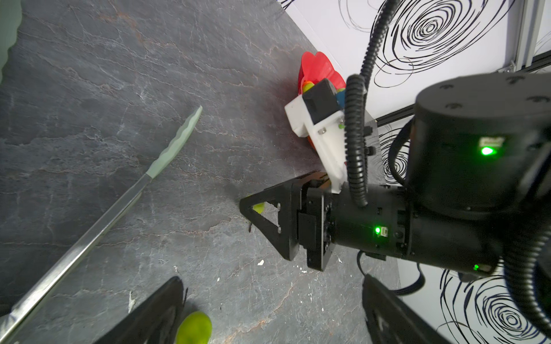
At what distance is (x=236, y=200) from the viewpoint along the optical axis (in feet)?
0.84

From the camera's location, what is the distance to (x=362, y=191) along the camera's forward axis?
123 millimetres

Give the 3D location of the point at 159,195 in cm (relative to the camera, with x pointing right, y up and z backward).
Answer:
(-11.5, -1.9, -19.5)

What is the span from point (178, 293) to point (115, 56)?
22.1 cm

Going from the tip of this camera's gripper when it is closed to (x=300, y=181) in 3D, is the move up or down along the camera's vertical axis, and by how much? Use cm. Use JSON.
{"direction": "up", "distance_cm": 4.5}

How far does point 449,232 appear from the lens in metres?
0.13

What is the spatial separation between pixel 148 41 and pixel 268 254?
288 millimetres

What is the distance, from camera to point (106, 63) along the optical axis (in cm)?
18.5

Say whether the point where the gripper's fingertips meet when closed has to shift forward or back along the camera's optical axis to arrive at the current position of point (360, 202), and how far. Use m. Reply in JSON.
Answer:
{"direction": "forward", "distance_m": 0.041}

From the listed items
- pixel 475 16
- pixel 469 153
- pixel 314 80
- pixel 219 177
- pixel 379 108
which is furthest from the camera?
pixel 379 108

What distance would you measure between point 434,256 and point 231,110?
26.9 cm

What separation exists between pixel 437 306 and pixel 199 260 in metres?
0.80

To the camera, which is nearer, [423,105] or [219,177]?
[423,105]

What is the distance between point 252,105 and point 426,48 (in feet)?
2.01

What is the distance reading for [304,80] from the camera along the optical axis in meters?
0.42

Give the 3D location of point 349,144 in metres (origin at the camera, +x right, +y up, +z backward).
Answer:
(0.044, 0.017, -0.114)

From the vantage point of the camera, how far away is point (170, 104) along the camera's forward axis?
22.0 cm

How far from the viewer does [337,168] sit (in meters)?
0.17

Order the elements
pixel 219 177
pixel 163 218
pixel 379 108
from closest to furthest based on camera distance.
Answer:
1. pixel 163 218
2. pixel 219 177
3. pixel 379 108

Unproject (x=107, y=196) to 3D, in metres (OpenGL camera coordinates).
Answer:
(-0.143, -0.017, -0.166)

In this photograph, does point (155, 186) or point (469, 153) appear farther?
point (155, 186)

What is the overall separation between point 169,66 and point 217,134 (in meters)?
0.09

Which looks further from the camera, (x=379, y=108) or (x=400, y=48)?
(x=379, y=108)

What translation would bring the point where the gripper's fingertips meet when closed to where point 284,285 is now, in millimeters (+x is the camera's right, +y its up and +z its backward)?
(17, -104, -193)

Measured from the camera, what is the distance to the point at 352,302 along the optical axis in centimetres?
41.4

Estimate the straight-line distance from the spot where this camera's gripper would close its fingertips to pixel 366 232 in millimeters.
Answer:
98

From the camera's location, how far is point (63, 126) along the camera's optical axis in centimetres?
15.5
